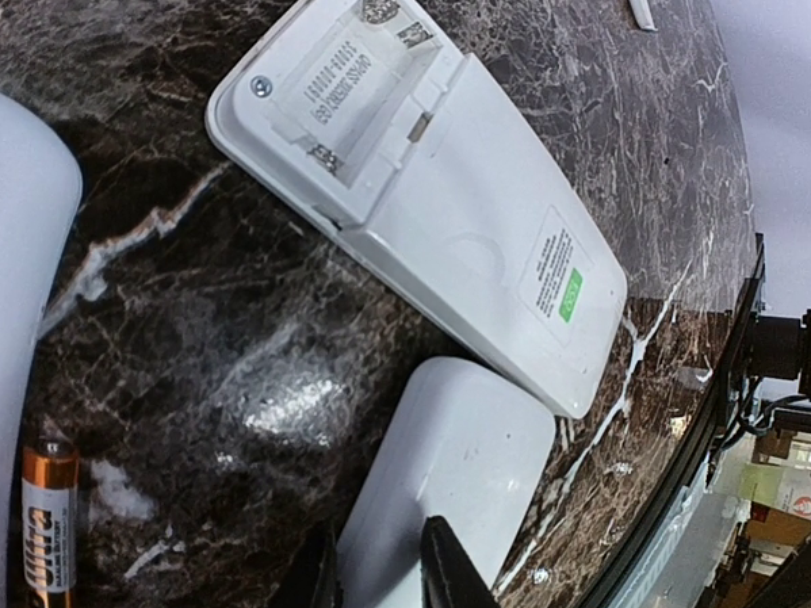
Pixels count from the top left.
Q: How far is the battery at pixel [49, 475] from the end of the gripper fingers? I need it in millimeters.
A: 68
